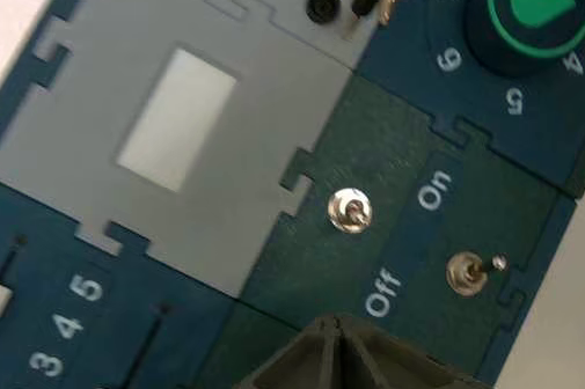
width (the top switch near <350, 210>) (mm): 17
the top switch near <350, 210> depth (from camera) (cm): 19.4
